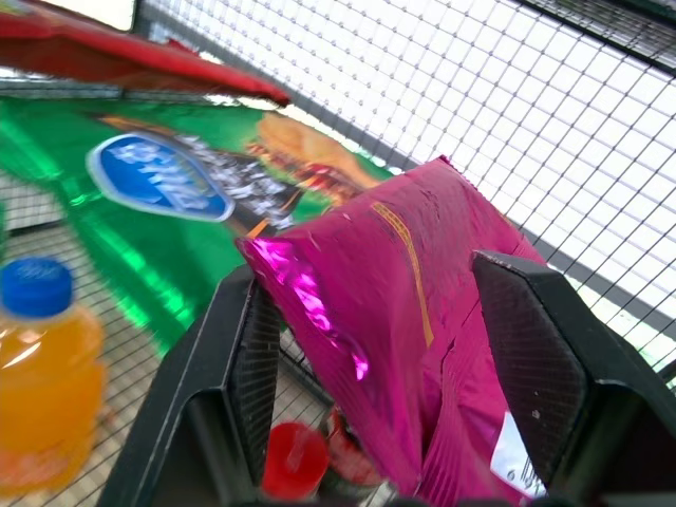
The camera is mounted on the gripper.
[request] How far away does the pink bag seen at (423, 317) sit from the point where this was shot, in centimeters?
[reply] 11.5 cm.
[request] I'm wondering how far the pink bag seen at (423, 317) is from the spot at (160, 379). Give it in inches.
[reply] 2.9 in.
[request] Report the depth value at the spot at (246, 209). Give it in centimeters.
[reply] 15.7 cm.
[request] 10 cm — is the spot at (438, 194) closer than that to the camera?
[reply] No.
